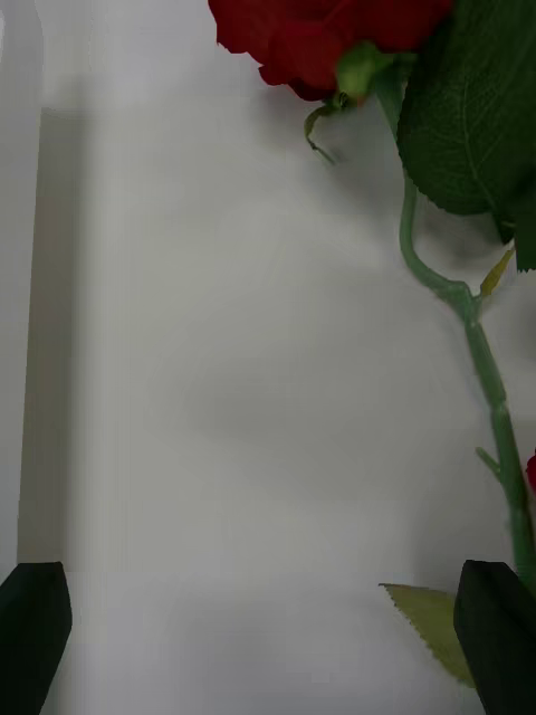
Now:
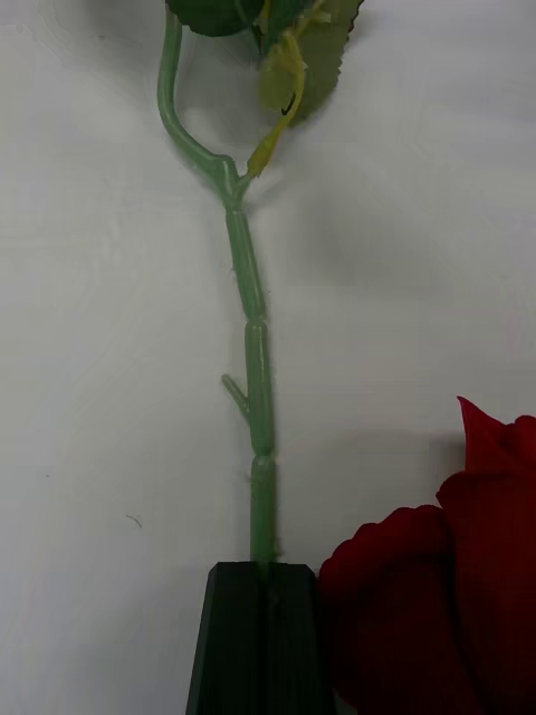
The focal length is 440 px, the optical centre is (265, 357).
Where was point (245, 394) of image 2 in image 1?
[496, 462]
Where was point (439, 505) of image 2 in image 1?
out of view
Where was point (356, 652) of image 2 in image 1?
out of view
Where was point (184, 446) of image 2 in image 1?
[454, 500]
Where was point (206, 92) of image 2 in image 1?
[433, 233]
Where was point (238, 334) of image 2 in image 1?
[484, 417]
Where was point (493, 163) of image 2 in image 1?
out of view
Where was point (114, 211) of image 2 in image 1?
[379, 334]
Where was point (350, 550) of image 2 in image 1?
out of view
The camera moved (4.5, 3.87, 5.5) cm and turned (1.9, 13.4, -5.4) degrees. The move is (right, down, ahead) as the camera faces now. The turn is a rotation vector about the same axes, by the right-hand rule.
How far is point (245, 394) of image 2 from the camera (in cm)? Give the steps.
In image 1: (496, 462)
Lens distortion: small
Without the rotation = (496, 462) rotated by (-1.9, -13.4, 5.4) degrees = (368, 483)
Shift in x = 368 - 245 = 123 px
Pixels from centre = 368 - 265 = 103 px
Depth = (focal length * move right - pixels from centre * move ahead) / shift = (440 * 4.5 - 103 * 5.5) / 123 = (1980 - 566.5) / 123 = 1413.5 / 123 = 11.5 cm
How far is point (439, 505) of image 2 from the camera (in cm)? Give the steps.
In image 1: out of view, so can't triangulate
Estimated depth ≈ 11.0 cm
